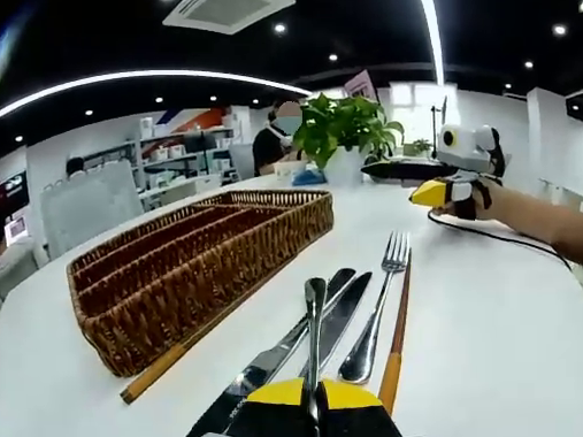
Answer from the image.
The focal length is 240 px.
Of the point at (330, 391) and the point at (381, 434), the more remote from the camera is the point at (330, 391).
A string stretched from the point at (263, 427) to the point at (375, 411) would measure 3.9 cm.
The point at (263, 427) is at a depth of 5.6 cm.
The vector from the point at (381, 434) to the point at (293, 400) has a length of 3.7 cm.
